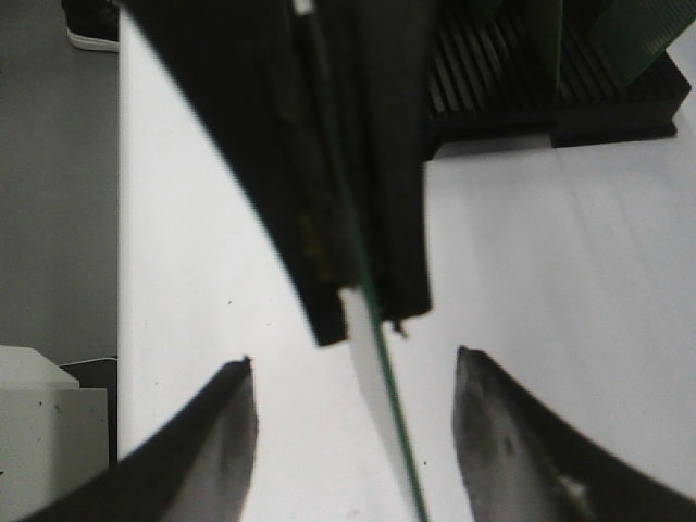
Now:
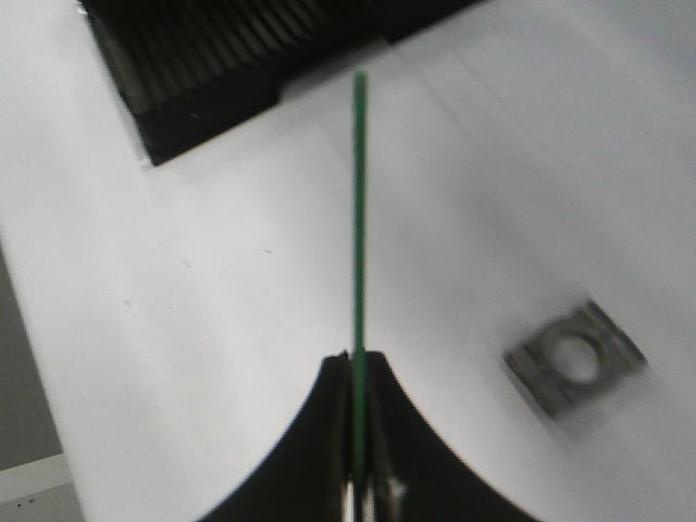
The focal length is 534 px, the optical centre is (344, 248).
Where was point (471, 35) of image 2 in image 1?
[630, 170]
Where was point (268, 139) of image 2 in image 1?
hidden
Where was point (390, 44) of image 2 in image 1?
[555, 147]
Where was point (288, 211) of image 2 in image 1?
hidden
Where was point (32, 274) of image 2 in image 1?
[143, 225]
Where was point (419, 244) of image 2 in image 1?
[520, 357]
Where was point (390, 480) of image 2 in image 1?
on the gripper
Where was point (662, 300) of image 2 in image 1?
out of view
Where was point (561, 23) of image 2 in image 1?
out of view
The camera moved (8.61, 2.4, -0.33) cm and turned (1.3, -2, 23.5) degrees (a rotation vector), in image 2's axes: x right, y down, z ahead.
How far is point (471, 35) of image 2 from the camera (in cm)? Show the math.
Match in image 1: (630, 170)
Lens distortion: small
With the camera's turn undone = (630, 170) rotated by (-1.3, 2, -23.5) degrees = (599, 68)
Disparity in x = 599 - 471 = 128 px
Pixels from centre = 599 - 344 = 255 px
Depth = (focal length · move right - pixels from centre · move ahead) / disparity = (534 · 8.61 - 255 · (-0.33)) / 128 = (4597.74 - (-84.15)) / 128 = 4681.89 / 128 = 36.6 cm
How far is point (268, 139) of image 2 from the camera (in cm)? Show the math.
Match in image 1: hidden, so can't triangulate
Depth by eye ≈ 35.2 cm
